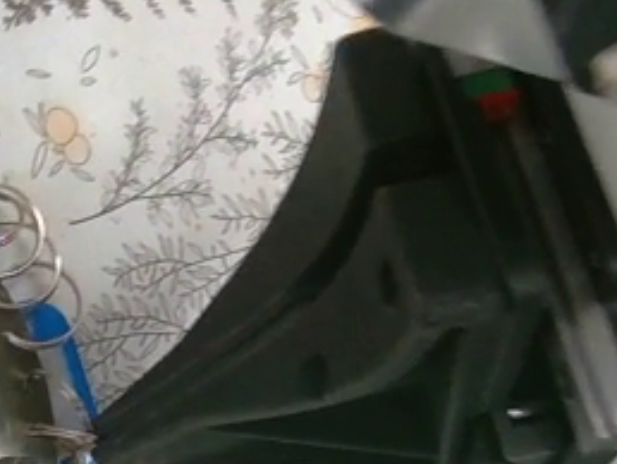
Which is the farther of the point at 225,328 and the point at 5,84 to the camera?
the point at 5,84

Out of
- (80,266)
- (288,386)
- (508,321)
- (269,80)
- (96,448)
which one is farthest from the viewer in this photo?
(269,80)

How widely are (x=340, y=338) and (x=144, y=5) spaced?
148 millimetres

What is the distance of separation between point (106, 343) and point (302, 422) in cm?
7.6

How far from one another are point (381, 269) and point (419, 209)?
1.2cm

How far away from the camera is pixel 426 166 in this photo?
0.15 metres

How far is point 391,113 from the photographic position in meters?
0.14

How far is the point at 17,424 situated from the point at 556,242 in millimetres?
142

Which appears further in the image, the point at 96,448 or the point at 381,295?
the point at 96,448

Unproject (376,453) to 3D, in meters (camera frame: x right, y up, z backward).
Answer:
(0.015, -0.047, -0.200)

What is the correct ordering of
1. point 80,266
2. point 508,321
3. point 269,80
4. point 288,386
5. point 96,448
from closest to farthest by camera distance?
point 508,321
point 288,386
point 96,448
point 80,266
point 269,80

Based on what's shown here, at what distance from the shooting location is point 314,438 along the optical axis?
193 millimetres

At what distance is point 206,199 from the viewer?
28.1 cm

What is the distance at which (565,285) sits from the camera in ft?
0.44

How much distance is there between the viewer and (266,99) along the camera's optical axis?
1.003 feet

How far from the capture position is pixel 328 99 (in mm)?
155

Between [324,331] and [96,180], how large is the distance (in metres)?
0.11

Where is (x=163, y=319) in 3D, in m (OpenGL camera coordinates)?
(-0.041, -0.024, -0.263)

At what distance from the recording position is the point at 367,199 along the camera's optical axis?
0.15m

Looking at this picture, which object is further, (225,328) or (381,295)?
(225,328)

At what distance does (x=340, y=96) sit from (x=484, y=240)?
0.109 feet

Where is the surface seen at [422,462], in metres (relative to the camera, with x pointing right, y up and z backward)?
(0.024, -0.049, -0.199)

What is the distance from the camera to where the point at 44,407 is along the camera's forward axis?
22.6 cm
